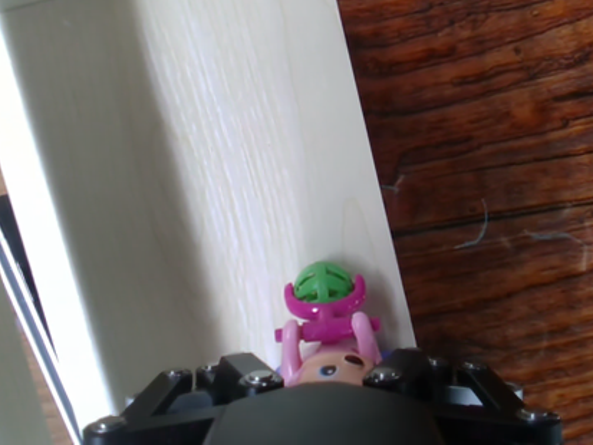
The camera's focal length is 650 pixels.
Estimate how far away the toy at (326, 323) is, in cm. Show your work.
Physical size ≈ 3.9 cm
Endpoints: (284, 324), (377, 322)
Size in the image = √((377 - 284)² + (324 - 322)²) = 93 px
Distance from the camera = focal length · physical size / size in the image = 650 · 3.9 / 93 = 27.3 cm
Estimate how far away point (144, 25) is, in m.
0.292
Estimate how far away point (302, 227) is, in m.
0.303
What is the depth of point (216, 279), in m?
0.306
